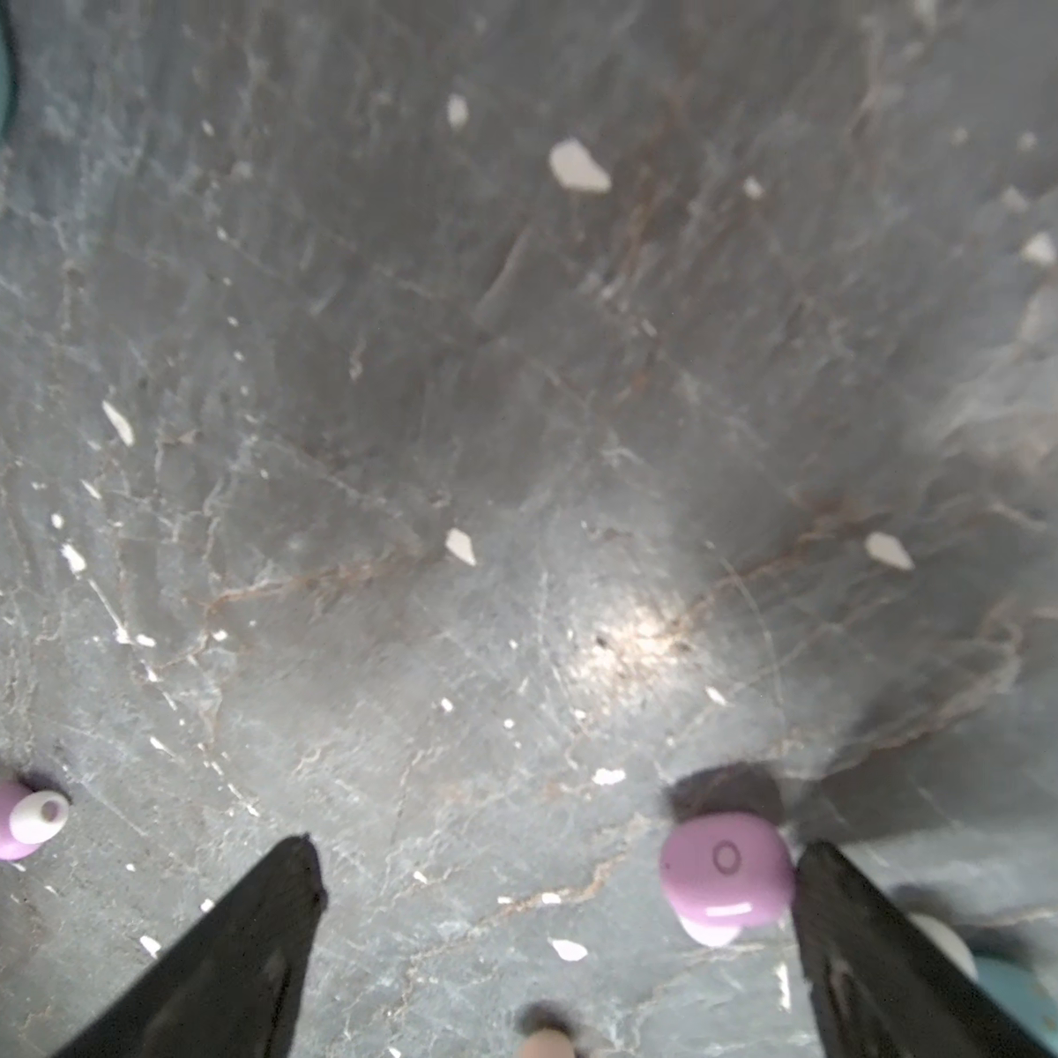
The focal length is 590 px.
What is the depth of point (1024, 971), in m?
0.10
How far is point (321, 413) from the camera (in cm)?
8.8
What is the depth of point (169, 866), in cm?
17.0
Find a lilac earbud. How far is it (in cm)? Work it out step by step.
Position in the image: (727, 868)
Opposite edges: (668, 901), (786, 844)
Size in pixels = √((786 - 668)² + (901 - 844)²) = 131 px
Physical size ≈ 2.1 cm
Depth = focal length × physical size / size in pixels = 590 × 2.1 / 131 = 9.5 cm
